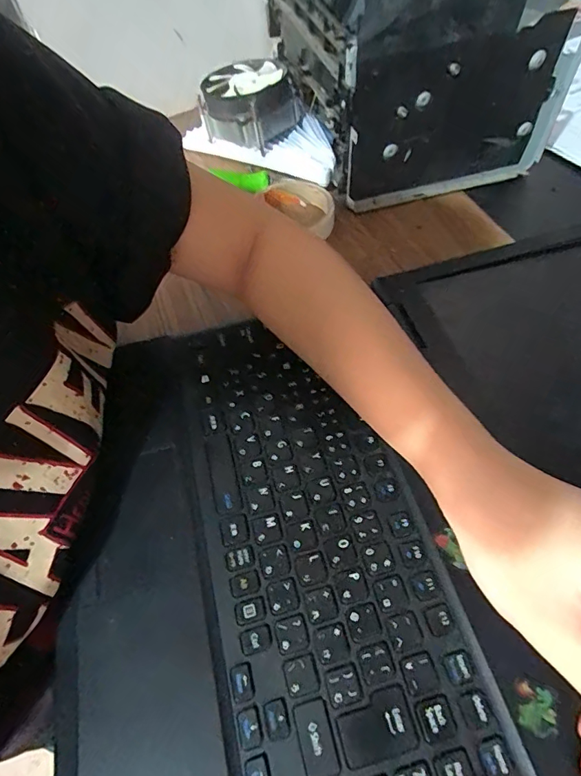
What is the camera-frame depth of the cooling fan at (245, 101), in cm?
50.7
